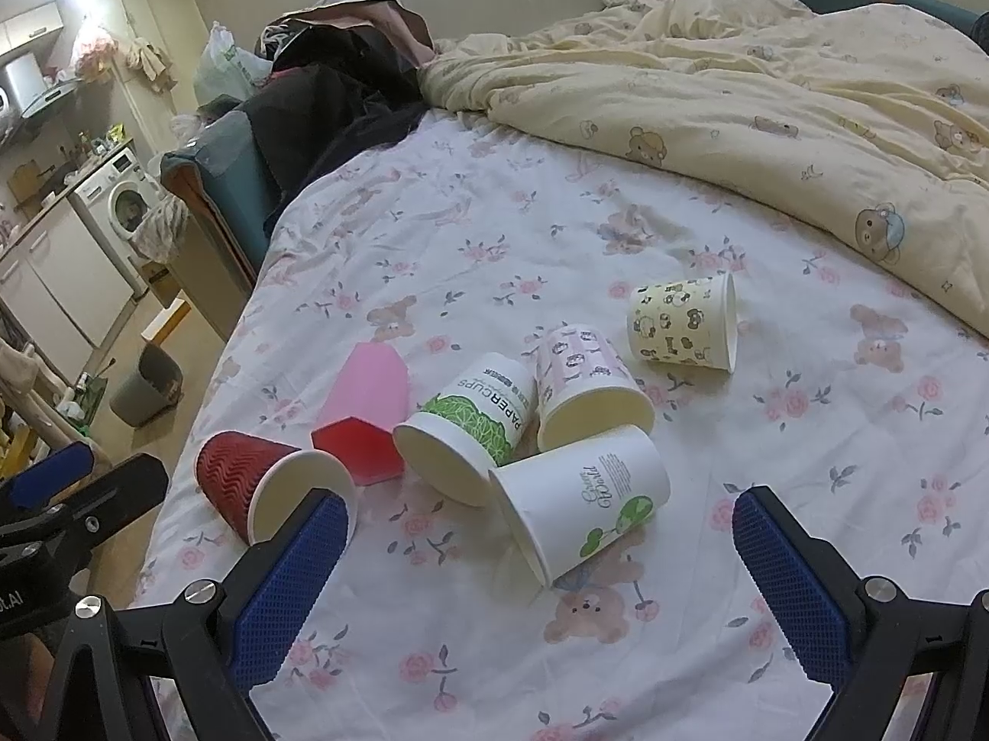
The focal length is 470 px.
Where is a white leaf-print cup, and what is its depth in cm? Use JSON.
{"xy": [564, 503], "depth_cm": 21.6}
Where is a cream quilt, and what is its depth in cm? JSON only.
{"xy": [870, 124], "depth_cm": 40.9}
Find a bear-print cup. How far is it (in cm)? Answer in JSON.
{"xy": [679, 320], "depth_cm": 30.0}
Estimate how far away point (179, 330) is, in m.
1.585
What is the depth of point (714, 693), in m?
0.174
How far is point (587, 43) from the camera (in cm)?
94.0
